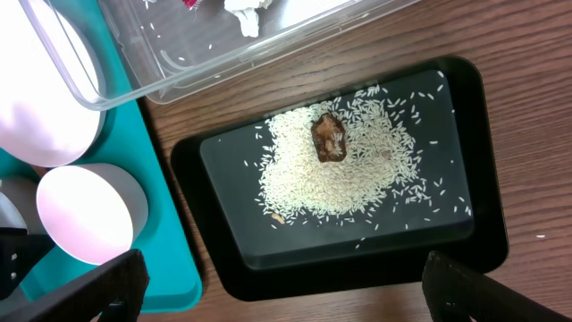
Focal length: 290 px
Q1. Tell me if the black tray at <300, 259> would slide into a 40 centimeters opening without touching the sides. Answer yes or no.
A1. yes

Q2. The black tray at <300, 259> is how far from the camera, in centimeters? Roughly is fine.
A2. 33

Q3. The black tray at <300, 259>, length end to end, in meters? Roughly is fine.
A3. 0.28

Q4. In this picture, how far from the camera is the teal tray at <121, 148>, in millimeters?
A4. 334

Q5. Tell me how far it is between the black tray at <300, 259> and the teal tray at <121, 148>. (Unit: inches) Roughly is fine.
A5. 10

